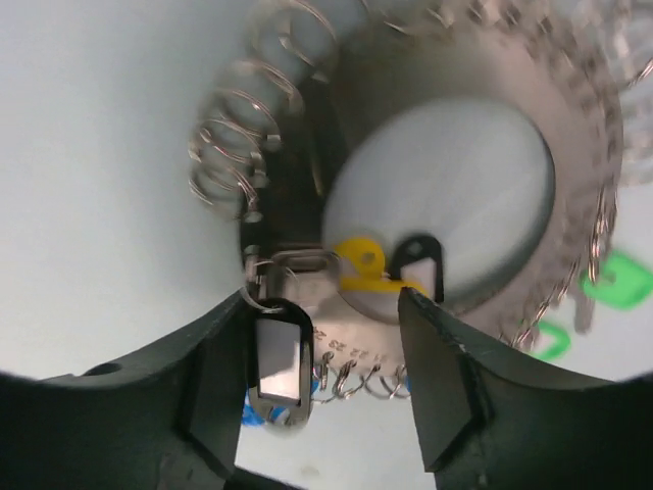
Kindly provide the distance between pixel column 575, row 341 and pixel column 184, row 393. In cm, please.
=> Roughly 21.0 cm
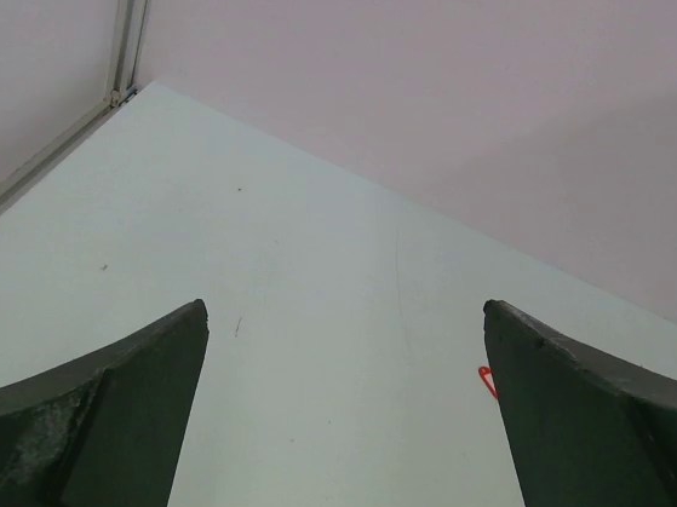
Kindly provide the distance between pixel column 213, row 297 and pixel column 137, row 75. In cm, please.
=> Roughly 42.5 cm
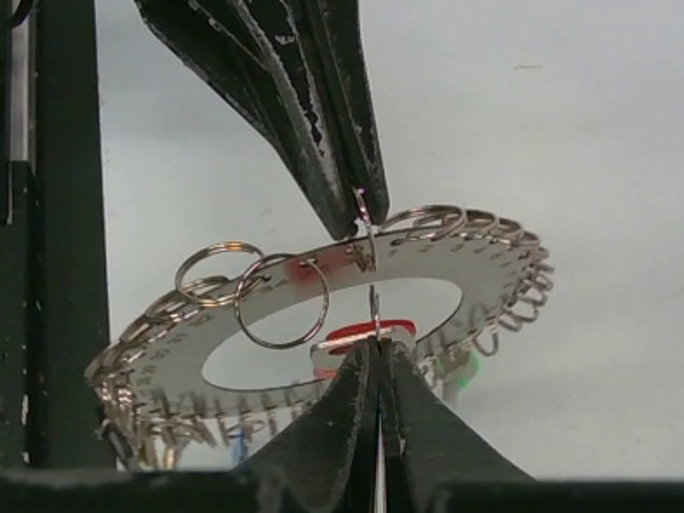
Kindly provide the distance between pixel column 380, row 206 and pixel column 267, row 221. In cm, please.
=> Roughly 27.2 cm
